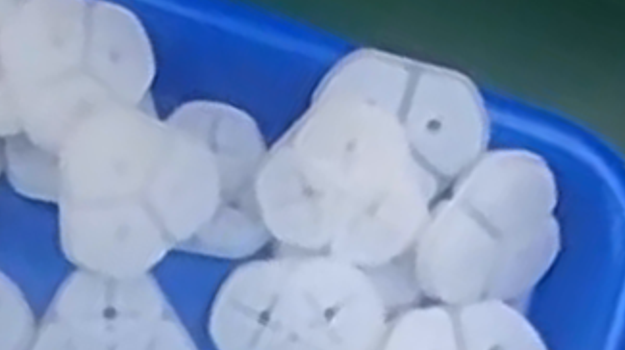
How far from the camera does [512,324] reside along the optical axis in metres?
0.324

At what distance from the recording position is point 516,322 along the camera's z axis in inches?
12.78

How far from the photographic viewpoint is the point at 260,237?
334mm

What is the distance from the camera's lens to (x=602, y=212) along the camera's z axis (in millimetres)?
324

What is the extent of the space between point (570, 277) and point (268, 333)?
0.068m

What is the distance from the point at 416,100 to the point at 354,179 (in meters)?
0.022

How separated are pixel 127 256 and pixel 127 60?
0.044 metres

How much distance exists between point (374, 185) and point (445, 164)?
0.016m

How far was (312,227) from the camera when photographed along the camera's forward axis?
0.323 metres

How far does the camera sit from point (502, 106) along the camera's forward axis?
329mm

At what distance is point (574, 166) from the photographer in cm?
32.6

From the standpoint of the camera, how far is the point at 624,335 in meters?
0.318

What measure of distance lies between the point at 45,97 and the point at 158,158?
28 millimetres

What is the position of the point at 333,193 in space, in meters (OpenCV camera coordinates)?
(0.005, 0.004, 0.321)

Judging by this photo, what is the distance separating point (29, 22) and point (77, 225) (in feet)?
0.150

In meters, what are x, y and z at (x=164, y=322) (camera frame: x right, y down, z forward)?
(-0.033, 0.033, 0.324)

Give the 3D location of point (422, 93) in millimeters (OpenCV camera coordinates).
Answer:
(24, -18, 319)

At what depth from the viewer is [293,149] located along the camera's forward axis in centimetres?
31.8
